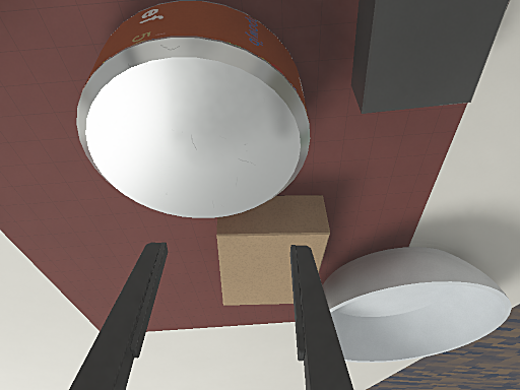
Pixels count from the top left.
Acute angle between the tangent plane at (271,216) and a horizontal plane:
90 degrees
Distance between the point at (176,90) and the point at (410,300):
10.8 in
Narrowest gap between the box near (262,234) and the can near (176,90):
0.8 in
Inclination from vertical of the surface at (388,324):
34 degrees
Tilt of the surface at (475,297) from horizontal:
60 degrees
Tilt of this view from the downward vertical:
49 degrees
